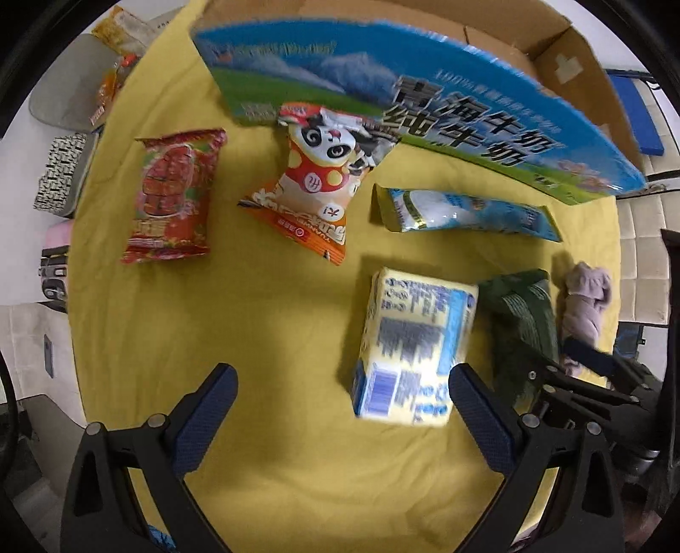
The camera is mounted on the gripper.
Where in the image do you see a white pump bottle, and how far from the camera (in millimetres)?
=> I don't see the white pump bottle anywhere in the frame.
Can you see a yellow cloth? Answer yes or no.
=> yes
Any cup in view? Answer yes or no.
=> no
